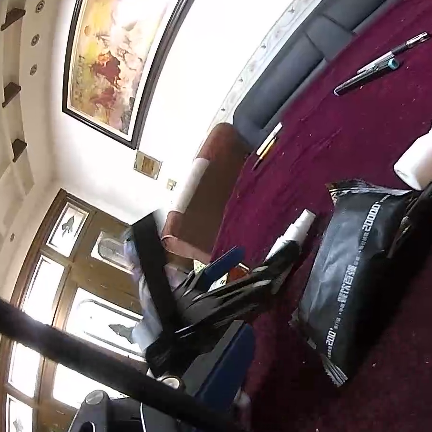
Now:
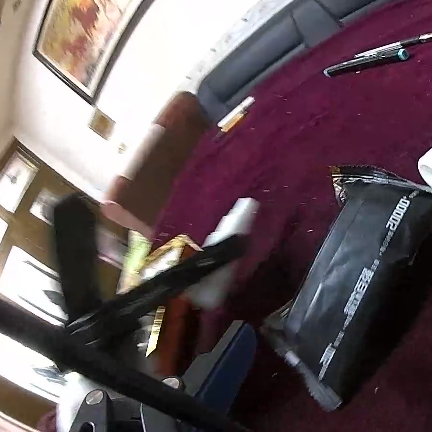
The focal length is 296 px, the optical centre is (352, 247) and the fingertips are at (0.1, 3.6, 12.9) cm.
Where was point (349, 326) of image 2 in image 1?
[343, 312]
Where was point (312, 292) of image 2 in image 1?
[314, 288]
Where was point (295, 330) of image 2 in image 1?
[305, 321]
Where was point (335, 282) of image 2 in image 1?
[328, 279]
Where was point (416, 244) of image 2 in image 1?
[392, 239]
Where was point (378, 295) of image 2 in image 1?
[364, 284]
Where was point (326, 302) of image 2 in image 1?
[324, 295]
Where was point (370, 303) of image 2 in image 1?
[357, 292]
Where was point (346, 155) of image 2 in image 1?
[353, 169]
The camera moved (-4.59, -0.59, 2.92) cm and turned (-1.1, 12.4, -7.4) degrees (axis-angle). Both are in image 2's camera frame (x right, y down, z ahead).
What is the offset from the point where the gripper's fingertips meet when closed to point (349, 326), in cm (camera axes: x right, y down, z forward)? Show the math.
Same point in image 1: (343, 312)
Lens distortion: small
With the camera's turn undone = (343, 312) rotated by (1.1, -12.4, 7.4) degrees = (269, 302)
Shift in x = 269 − 349 = -80 px
Pixels from centre = 269 − 352 = -83 px
Depth = (focal length × move right − pixels from centre × move ahead) / shift = (296 × (-4.59) − (-83) × 2.92) / (-80) = (-1358.64 − (-242.36)) / (-80) = -1116.28 / (-80) = 14.0 cm
Right of the camera ≈ -0.2 cm
Down from the camera ≈ 3.9 cm
From the fingertips = (right, down, depth) − fingertips = (-0.2, 3.9, 14.0) − (0.1, 3.6, 12.9) = (-0.3, 0.3, 1.1) cm
Between the fingers? maybe
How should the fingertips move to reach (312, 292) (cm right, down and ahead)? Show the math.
Same point in image 1: (314, 288)
Lens distortion: small
With the camera's turn undone = (314, 288) rotated by (1.1, -12.4, 7.4) degrees = (241, 275)
Shift in x = 241 − 312 = -71 px
Pixels from centre = 241 − 352 = -111 px
Depth = (focal length × move right − pixels from centre × move ahead) / shift = (296 × (-4.59) − (-111) × 2.92) / (-71) = (-1358.64 − (-324.12)) / (-71) = -1034.52 / (-71) = 14.6 cm
Right of the camera = (x − centre x) × depth / focal length = (312 − 352) × 14.6 / 296 = -2.0 cm
Down from the camera = (y − centre y) × depth / focal length = (292 − 247) × 14.6 / 296 = 2.2 cm
From the fingertips = (right, down, depth) − fingertips = (-2.0, 2.2, 14.6) − (0.1, 3.6, 12.9) = (-2.1, -1.4, 1.7) cm
Between the fingers? no
